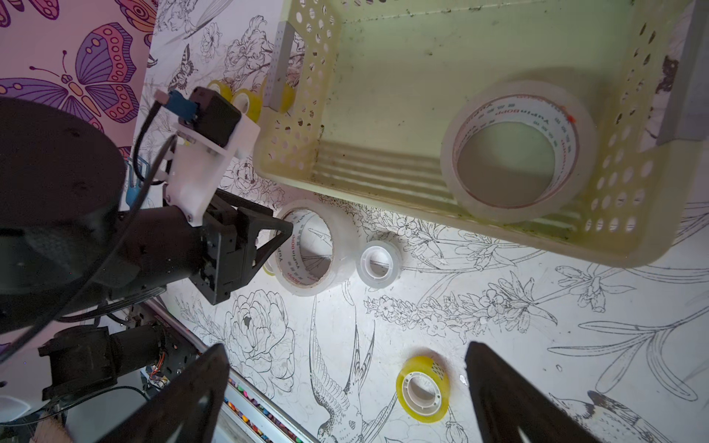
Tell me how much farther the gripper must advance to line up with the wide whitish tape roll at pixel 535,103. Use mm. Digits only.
143
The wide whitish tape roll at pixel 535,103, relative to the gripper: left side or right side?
right
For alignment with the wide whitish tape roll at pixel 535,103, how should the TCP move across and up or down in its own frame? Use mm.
right by 140; up by 75
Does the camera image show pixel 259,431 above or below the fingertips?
below
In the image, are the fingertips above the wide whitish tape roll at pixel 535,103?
no
